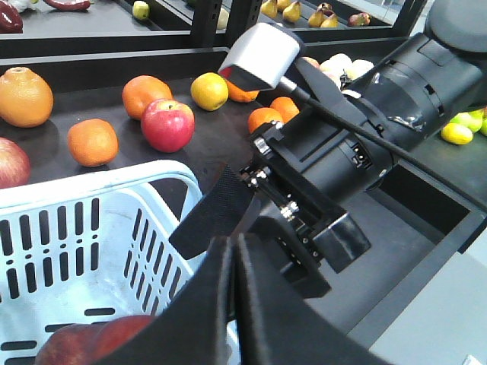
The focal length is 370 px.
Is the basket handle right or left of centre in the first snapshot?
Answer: Left.
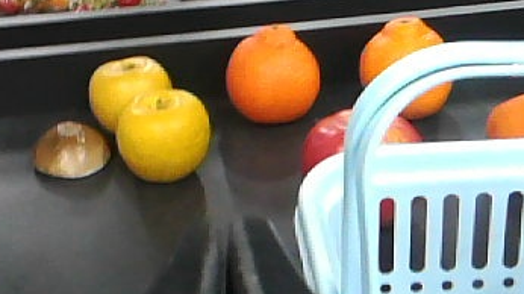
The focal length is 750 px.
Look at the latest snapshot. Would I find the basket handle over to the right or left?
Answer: Right.
